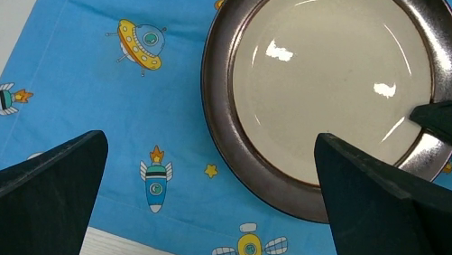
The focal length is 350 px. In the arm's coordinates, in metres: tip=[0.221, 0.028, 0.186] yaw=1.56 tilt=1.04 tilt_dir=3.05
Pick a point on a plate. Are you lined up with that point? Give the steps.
Plate: pixel (335, 66)
Spot straight below the gripper: (191, 147)
Gap right in the image ≈ 0.122 m
Gap up in the image ≈ 0.071 m
Image right, in the arm's axes = (cos(yaw), sin(yaw)) = (cos(1.56), sin(1.56)) = (0.011, 1.000)
Image up, in the arm's axes = (-sin(yaw), cos(yaw)) = (-1.000, 0.011)
Move = gap right · image right + gap up · image up = 0.122 · (0.011, 1.000) + 0.071 · (-1.000, 0.011) = (-0.070, 0.123) m
New position = tip + move = (0.221, 0.028) + (-0.070, 0.123) = (0.151, 0.151) m
Length of the move = √((-0.070)² + 0.123²) = 0.142 m
Lined up (within 0.02 m)? 0.142 ≥ 0.02, so no
